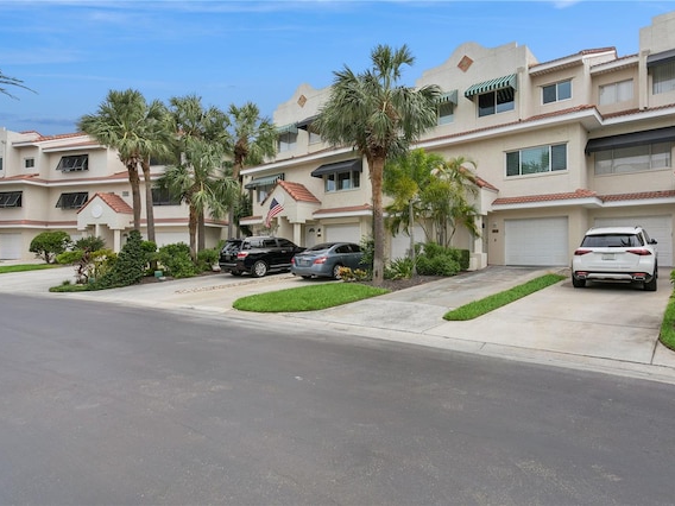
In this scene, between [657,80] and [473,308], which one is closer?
[473,308]

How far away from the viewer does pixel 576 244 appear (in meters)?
17.9

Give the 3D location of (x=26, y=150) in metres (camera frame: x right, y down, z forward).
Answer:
(-27.92, -9.24, 39.70)

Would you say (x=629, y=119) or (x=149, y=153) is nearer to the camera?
(x=629, y=119)

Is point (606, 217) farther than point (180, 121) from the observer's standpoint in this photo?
No

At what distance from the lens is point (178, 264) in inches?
821

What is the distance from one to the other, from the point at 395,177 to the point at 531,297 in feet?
23.4

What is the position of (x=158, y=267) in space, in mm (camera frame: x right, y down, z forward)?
(-8829, 740, 21570)

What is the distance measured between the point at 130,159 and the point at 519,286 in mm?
19176

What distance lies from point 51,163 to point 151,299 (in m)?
33.1

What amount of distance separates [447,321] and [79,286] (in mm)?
15571

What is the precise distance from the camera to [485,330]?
26.7 feet

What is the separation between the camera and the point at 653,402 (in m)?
4.59

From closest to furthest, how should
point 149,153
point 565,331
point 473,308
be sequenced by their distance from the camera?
point 565,331, point 473,308, point 149,153

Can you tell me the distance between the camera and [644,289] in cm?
1189

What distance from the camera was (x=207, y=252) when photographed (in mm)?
23152

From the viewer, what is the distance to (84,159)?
38.0 m

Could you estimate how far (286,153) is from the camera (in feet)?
103

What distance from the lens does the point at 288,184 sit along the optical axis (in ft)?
86.0

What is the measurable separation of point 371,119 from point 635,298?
9.18 meters

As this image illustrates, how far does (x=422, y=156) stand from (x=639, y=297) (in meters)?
9.14

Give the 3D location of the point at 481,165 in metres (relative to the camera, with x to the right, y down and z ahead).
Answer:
(7.18, -4.33, 21.00)

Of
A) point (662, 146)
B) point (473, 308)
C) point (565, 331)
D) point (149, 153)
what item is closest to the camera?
point (565, 331)
